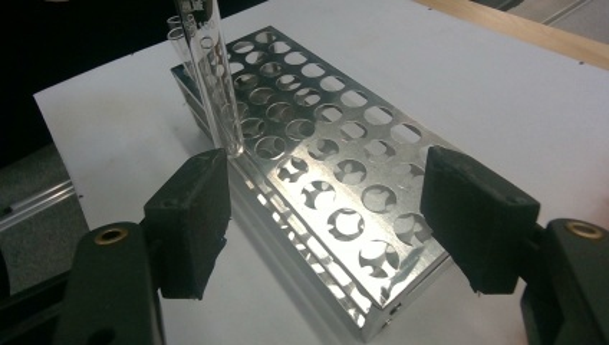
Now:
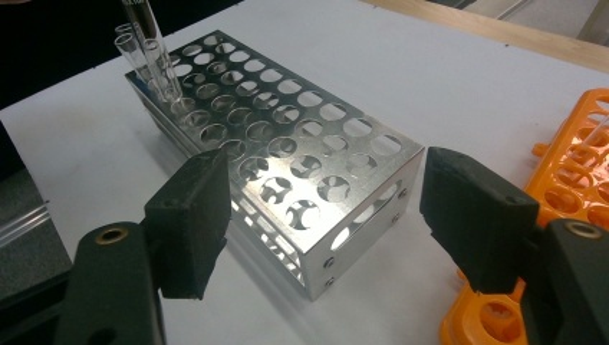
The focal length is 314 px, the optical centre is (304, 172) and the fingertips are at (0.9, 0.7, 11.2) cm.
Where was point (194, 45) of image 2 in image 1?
[245, 41]
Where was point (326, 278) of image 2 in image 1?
[383, 319]
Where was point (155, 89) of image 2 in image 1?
[202, 87]
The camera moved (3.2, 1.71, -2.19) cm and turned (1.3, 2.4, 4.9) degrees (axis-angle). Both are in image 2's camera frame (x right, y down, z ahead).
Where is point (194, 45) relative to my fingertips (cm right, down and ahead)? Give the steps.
Match in image 1: (245, 41)
Lens distortion: small
Without the rotation = (245, 41) rotated by (-1.3, -2.4, -4.9) degrees = (221, 54)
Parallax in x = 221 - 194 = 27 px
Pixels from centre = 221 - 304 = -83 px
Depth = (focal length × move right - pixels from centre × move ahead) / parallax = (314 × 3.2 - (-83) × (-2.19)) / 27 = (1004.8 - 181.77) / 27 = 823.03 / 27 = 30.5 cm
Right of the camera ≈ -10.8 cm
Down from the camera ≈ -12.5 cm
From the fingertips = (right, down, depth) - fingertips = (-10.8, -12.5, 30.5) - (0.9, 0.7, 11.2) = (-11.7, -13.2, 19.3) cm
Between the fingers? no
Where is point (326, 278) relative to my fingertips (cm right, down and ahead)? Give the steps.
Match in image 1: (383, 319)
Lens distortion: small
Without the rotation = (383, 319) rotated by (-1.3, -2.4, -4.9) degrees = (382, 319)
Parallax in x = 382 - 326 = 56 px
Pixels from centre = 382 - 304 = 78 px
Depth = (focal length × move right - pixels from centre × move ahead) / parallax = (314 × 3.2 - 78 × (-2.19)) / 56 = (1004.8 - (-170.82)) / 56 = 1175.62 / 56 = 21.0 cm
Right of the camera = (x - centre x) × depth / focal length = (326 - 304) × 21.0 / 314 = 1.5 cm
Down from the camera = (y - centre y) × depth / focal length = (278 - 172) × 21.0 / 314 = 7.1 cm
From the fingertips = (right, down, depth) - fingertips = (1.5, 7.1, 21.0) - (0.9, 0.7, 11.2) = (0.6, 6.4, 9.8) cm
Between the fingers? no
